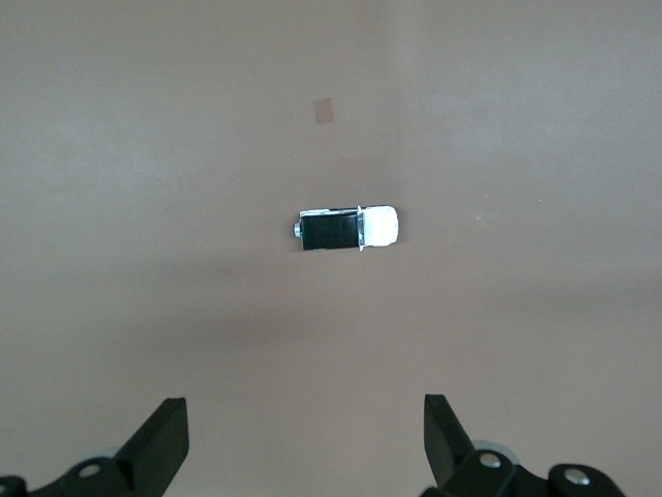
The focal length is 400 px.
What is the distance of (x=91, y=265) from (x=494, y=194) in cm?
56.6

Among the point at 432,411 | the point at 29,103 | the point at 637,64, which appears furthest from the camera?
the point at 29,103

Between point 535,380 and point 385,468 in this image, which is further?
point 385,468

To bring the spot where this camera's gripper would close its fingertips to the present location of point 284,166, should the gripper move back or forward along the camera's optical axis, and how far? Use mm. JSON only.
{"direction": "forward", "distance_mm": 364}

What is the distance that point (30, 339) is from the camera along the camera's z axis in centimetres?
59.6

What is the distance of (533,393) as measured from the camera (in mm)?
568

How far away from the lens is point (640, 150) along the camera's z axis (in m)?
0.498

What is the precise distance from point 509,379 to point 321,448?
0.295 m

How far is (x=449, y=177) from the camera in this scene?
0.518 metres

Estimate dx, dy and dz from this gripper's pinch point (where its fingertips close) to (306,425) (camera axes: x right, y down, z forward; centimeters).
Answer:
(-3.1, 19.5, 43.4)

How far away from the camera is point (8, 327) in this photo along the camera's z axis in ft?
1.951

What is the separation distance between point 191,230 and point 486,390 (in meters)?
0.473

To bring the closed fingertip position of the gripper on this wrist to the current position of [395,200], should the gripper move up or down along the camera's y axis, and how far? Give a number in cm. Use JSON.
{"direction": "up", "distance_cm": 13.2}

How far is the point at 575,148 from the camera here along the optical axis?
1.646 feet

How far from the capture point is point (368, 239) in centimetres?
51.5

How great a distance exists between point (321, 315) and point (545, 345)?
0.315 meters

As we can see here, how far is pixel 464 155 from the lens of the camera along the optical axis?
0.512 metres

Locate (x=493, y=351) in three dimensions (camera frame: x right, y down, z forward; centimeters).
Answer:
(22.4, 13.8, 55.9)

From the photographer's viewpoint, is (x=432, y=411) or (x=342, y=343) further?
(x=342, y=343)

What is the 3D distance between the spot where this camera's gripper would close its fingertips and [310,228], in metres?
0.357

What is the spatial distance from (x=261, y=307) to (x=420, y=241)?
9.39 inches

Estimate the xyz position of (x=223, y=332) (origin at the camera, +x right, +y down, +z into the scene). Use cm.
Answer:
(-15.9, 11.5, 57.7)

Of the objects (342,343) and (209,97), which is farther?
(342,343)

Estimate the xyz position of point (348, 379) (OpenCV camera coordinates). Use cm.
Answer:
(2.0, 18.3, 58.0)

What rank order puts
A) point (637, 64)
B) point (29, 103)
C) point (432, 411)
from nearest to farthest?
point (432, 411) < point (637, 64) < point (29, 103)

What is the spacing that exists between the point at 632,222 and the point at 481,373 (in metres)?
0.280

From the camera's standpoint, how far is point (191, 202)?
1.783 feet
